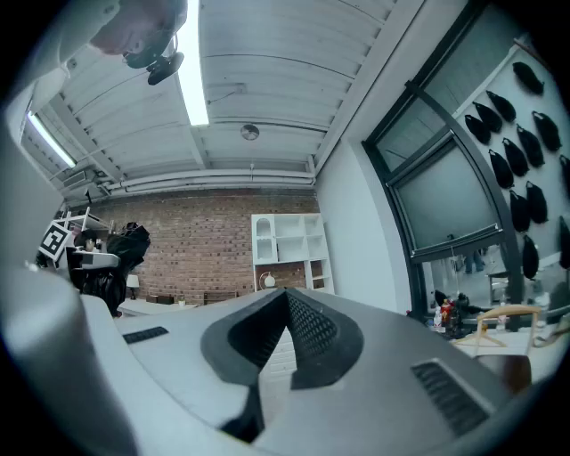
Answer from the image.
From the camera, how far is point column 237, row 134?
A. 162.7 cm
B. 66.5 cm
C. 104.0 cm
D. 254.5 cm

A.

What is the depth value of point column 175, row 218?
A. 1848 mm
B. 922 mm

A.

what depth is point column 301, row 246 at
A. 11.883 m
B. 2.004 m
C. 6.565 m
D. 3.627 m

B.

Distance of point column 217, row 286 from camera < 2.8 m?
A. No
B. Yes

B.

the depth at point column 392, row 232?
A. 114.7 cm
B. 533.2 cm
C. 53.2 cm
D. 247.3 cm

A.

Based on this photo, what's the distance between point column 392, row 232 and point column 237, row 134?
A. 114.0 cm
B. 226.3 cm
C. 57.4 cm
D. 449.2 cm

B.

